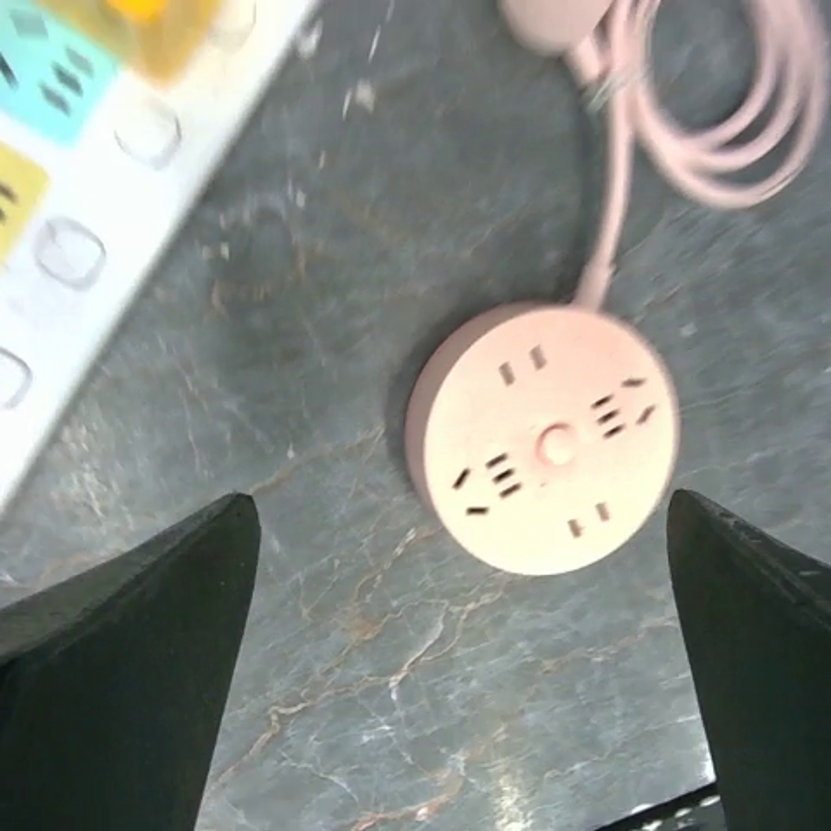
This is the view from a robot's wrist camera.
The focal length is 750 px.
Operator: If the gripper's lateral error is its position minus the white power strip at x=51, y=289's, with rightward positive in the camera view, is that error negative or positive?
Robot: Positive.
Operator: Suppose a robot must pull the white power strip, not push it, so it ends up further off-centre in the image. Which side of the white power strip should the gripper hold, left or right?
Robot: Left.
